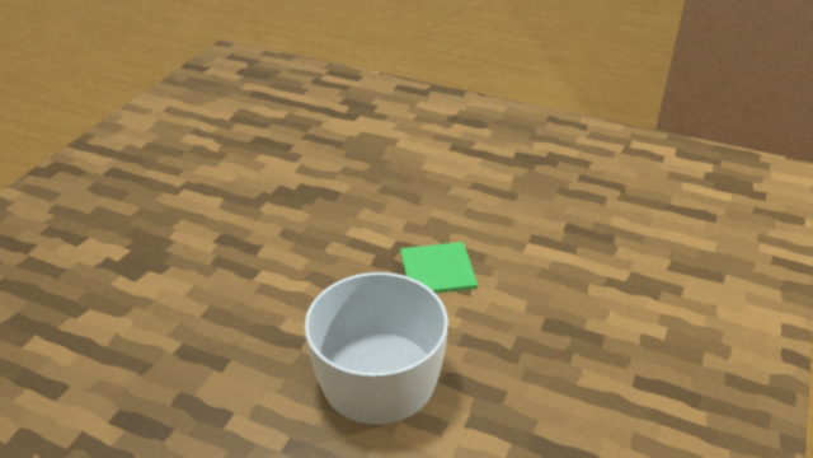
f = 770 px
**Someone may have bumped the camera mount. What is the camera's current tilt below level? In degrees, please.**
39°

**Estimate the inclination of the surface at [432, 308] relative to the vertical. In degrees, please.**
3°

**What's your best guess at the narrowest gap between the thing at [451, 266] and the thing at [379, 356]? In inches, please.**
1.9 in

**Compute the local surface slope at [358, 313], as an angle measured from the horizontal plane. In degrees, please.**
82°

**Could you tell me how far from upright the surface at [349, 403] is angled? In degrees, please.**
9°

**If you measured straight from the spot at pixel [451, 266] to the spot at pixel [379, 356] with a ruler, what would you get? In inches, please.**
4.8 in

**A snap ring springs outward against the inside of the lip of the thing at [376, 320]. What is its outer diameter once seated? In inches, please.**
3.8 in

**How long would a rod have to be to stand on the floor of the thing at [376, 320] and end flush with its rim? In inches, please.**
2.3 in

